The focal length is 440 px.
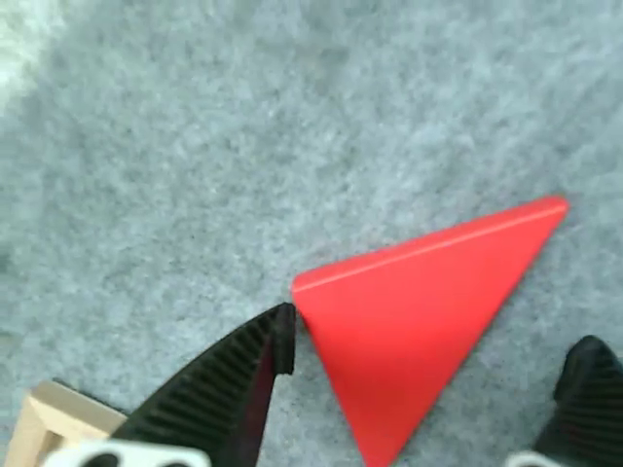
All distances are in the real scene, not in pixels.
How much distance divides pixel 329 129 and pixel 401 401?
0.075 metres

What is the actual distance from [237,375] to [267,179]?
0.048 metres

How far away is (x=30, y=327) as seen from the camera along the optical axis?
0.136m

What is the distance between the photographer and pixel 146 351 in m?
0.136

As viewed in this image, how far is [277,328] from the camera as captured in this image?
0.356 ft

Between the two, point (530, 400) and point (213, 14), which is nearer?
point (213, 14)

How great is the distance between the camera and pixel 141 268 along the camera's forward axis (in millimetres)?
126

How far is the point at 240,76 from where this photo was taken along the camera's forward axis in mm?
105

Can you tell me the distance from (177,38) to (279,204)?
0.046 meters

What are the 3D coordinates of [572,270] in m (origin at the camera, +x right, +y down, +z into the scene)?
(0.064, 0.009, 0.111)

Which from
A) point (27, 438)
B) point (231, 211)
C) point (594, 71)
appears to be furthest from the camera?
point (27, 438)

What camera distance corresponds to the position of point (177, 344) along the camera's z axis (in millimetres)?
134

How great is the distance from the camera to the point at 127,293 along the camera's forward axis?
0.129 metres

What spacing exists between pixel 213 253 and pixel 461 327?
2.72 inches

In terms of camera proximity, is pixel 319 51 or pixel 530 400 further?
pixel 530 400

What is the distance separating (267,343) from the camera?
104 millimetres

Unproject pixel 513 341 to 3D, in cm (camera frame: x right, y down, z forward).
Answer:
(5.2, 2.9, 11.9)

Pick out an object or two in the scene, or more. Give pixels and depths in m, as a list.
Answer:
- red triangle (427, 292): 0.110 m
